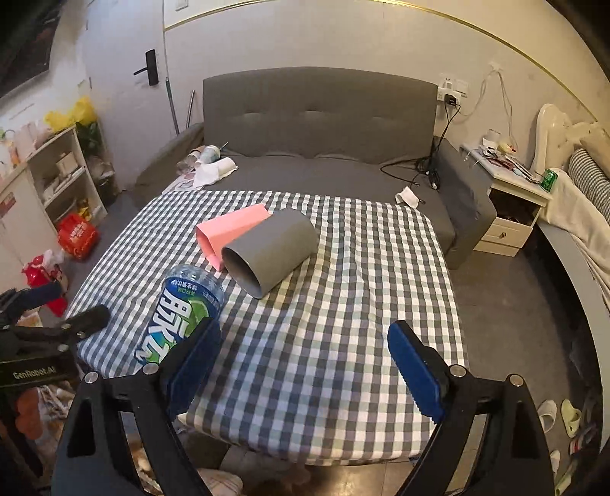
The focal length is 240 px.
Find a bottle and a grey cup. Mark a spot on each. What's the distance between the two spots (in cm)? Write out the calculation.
Bottle: at (191, 295), depth ≈ 19.9 cm
Grey cup: at (265, 253), depth ≈ 23.9 cm
Difference across the image ≈ 7.6 cm
Depth difference = 23.9 − 19.9 = 4.0 cm
Straight-line distance = √(difference across the image² + depth difference²) = √(7.6² + 4.0²) = 8.6 cm
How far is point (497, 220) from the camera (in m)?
0.877
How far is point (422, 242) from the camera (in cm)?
34.2
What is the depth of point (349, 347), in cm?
22.7
